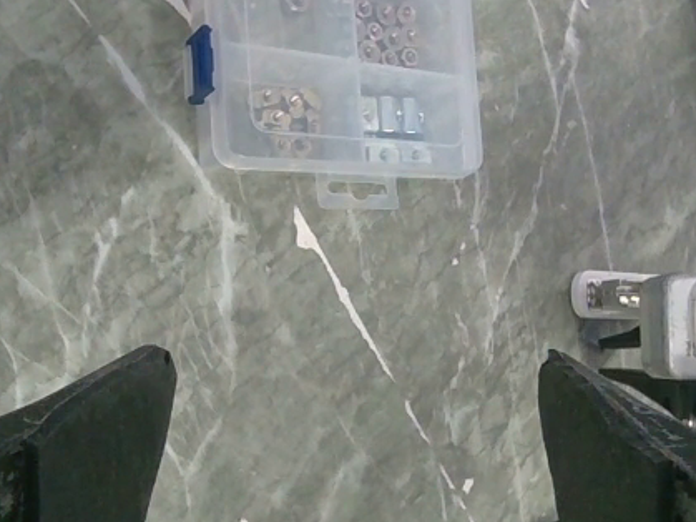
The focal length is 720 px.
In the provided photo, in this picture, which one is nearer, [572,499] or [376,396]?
[572,499]

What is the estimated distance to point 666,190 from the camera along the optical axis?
0.493m

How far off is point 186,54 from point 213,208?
7.1 cm

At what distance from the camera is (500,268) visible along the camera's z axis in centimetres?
41.1

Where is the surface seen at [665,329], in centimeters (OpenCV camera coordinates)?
(12.4, 2.7, 27.2)

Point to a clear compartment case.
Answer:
[336,24]

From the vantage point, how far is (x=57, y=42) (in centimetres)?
30.3

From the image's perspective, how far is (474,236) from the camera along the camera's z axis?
0.404 meters

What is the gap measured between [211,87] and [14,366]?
134 millimetres

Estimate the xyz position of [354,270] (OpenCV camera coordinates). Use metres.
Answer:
(0.004, 0.005, 0.363)

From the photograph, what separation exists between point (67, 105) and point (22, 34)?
1.27 inches

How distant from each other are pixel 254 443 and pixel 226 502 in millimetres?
29

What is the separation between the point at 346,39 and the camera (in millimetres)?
327

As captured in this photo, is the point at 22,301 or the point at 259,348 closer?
the point at 22,301

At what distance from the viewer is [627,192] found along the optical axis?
47.1cm

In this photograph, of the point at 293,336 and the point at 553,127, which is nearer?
the point at 293,336

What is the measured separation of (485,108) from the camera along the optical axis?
0.416 metres

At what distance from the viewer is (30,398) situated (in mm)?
286
